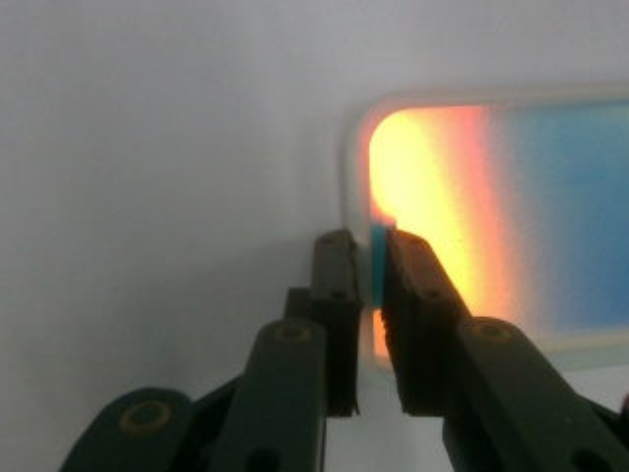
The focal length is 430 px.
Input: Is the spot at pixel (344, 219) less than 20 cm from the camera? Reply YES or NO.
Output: YES
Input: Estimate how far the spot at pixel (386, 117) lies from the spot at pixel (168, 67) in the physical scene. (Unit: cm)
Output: Around 5.3 cm, point to point.
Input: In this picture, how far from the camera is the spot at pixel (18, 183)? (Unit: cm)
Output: Somewhere near 10.4 cm.
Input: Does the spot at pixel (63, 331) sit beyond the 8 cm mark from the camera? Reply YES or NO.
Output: YES
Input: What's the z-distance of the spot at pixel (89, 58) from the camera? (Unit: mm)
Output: About 97 mm.
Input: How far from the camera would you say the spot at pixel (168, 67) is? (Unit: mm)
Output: The depth is 99 mm.
